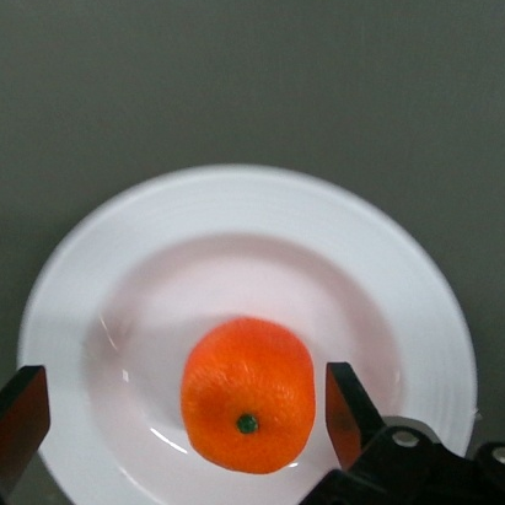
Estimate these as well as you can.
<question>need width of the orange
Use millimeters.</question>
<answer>62 millimetres</answer>
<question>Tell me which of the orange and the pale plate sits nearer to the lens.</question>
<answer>the orange</answer>
